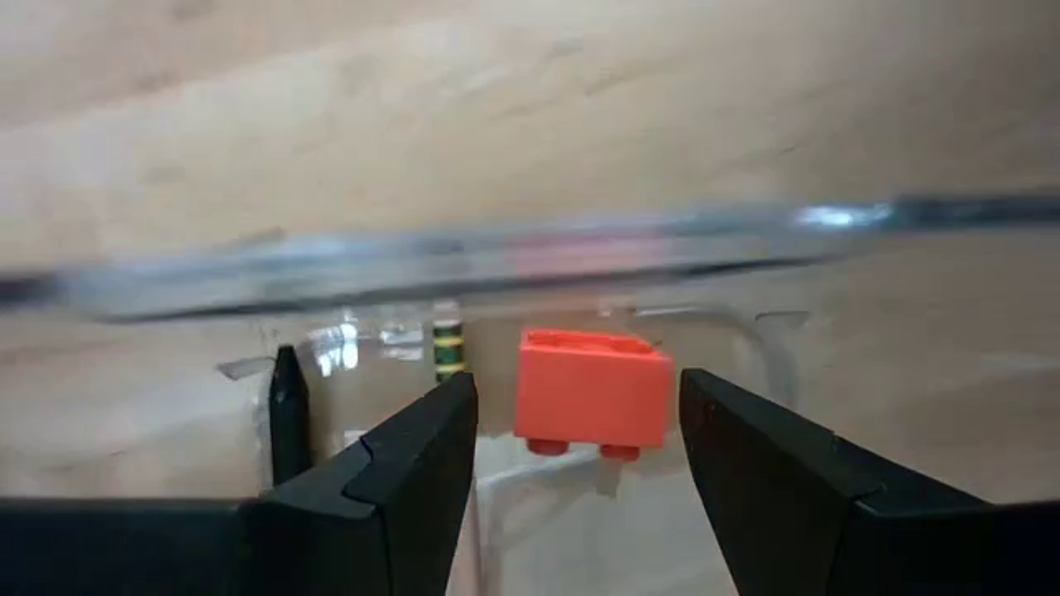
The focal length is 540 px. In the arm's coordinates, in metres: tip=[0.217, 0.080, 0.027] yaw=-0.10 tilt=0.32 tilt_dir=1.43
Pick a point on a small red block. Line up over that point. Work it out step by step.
Small red block: at (593, 389)
Spot straight below the gripper: (583, 396)
Error right in the picture ≈ 0.002 m
Error up in the picture ≈ 0.001 m
Picture right, in the arm's axes = (cos(yaw), sin(yaw)) = (cos(-0.10), sin(-0.10)) = (0.995, -0.100)
Picture up, in the arm's axes = (-sin(yaw), cos(yaw)) = (0.100, 0.995)
Move = error right × picture right + error up × picture up = 0.002 × (0.995, -0.100) + 0.001 × (0.100, 0.995) = (0.002, 0.001) m
Target = tip + move = (0.217, 0.080) + (0.002, 0.001) = (0.219, 0.081) m
Length of the move = √(0.002² + 0.001²) = 0.002 m
Already lined up (within 0.02 m)? 0.002 < 0.02, so yes
